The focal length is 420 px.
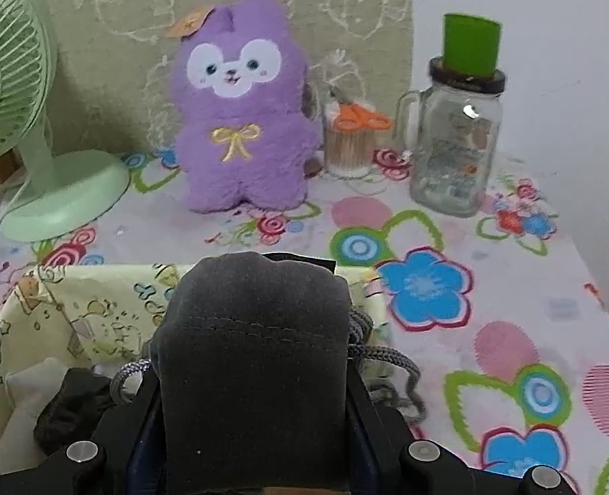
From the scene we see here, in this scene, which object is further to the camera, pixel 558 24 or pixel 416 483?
pixel 558 24

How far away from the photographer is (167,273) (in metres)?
0.20

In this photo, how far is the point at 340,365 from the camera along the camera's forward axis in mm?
96

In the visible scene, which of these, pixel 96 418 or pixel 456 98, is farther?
pixel 456 98

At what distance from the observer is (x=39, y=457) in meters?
0.15

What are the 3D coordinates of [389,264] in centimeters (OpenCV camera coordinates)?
(7.1, 1.4, 34.6)

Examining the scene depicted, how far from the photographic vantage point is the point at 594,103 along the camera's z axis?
17.25 inches

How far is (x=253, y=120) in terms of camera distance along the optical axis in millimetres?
366

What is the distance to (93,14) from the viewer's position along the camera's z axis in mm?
397

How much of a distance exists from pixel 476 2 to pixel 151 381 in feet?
1.57

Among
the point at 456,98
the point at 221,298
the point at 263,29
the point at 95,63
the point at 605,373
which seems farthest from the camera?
the point at 95,63

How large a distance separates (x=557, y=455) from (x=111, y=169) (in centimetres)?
51.0

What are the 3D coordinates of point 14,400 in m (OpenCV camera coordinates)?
(-0.142, 0.076, 0.162)

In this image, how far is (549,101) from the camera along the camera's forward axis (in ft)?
1.47

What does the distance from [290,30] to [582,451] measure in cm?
46.9

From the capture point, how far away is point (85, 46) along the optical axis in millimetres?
422

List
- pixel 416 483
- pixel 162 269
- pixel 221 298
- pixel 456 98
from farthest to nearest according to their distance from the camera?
pixel 456 98 → pixel 162 269 → pixel 221 298 → pixel 416 483

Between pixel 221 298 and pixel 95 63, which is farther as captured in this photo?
pixel 95 63

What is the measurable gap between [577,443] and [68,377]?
0.997 ft

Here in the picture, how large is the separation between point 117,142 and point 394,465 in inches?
21.40

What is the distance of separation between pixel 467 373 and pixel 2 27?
0.42 meters

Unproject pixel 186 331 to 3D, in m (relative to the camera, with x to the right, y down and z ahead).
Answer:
(-0.026, 0.019, 0.091)

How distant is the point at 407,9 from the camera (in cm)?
39.8
